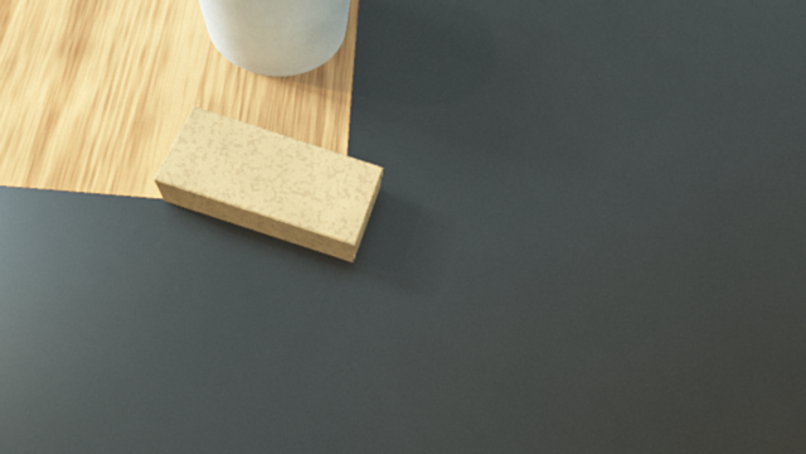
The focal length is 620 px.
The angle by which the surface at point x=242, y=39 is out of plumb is 3 deg.
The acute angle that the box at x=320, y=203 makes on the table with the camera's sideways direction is 17 deg.
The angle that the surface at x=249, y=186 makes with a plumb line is 90 deg.
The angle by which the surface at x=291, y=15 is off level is 88 deg.
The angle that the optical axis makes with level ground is 65 deg.
